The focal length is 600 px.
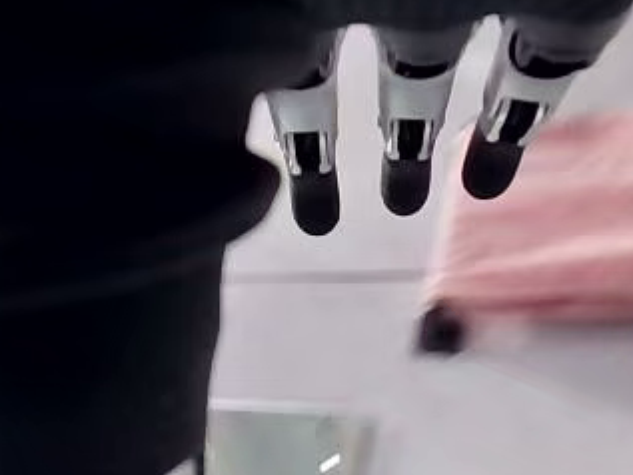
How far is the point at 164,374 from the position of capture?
0.07 metres

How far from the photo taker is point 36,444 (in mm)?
70

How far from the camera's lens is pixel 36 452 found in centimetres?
7.0

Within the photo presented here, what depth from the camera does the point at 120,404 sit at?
7.3cm

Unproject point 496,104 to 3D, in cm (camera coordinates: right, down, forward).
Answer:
(5.4, -3.8, 18.9)

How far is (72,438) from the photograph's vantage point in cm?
7.1

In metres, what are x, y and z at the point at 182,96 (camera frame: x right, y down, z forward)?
(-0.014, -0.014, 0.065)

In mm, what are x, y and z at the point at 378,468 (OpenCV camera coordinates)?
(73, 272, 677)

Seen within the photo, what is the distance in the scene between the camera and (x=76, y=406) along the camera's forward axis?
71mm

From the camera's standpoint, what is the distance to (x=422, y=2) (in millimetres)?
77

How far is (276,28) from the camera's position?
6.8 centimetres

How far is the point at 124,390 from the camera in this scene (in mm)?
73
